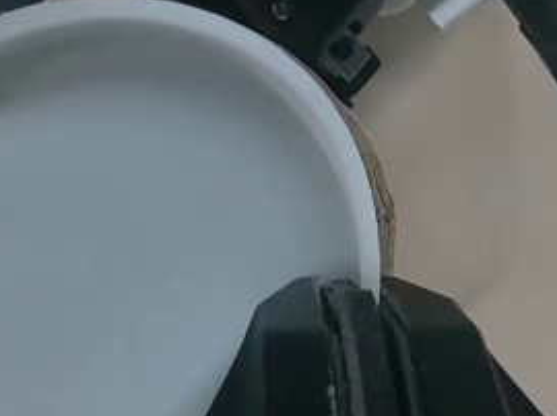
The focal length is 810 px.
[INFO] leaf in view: no
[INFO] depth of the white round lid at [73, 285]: 0.102 m
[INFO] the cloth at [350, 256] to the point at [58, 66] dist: not in this picture
